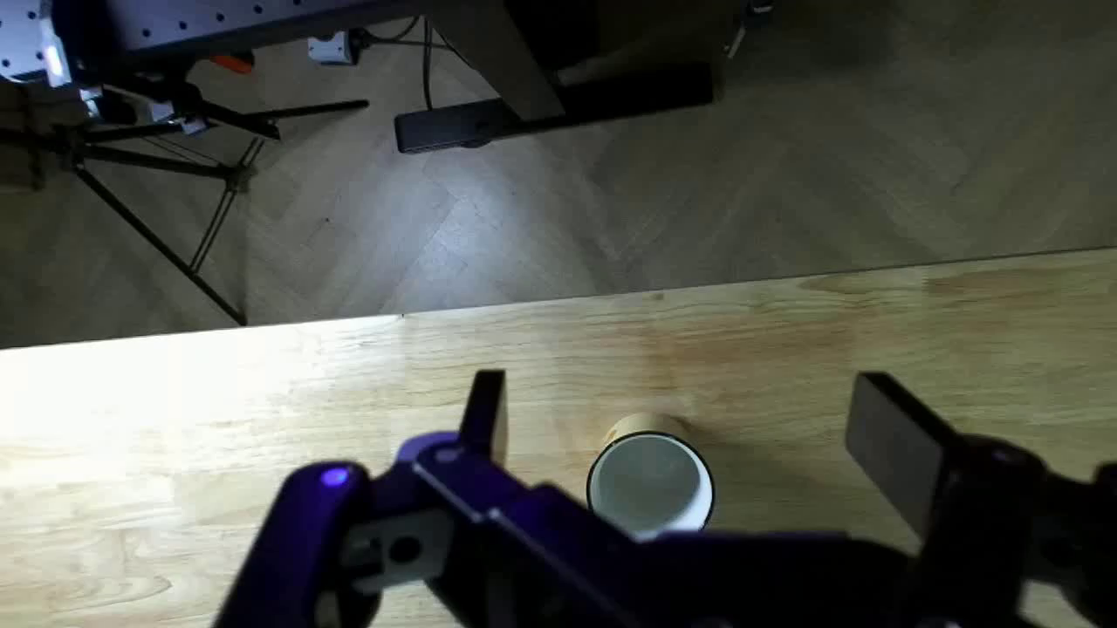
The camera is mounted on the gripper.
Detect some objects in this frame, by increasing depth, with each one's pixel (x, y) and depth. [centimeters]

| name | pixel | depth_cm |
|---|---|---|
| black metal table leg | [485, 33] | 64.7 |
| black metal tripod | [75, 146] | 91.0 |
| white power adapter | [338, 49] | 117.0 |
| black metal table leg | [476, 123] | 123.2 |

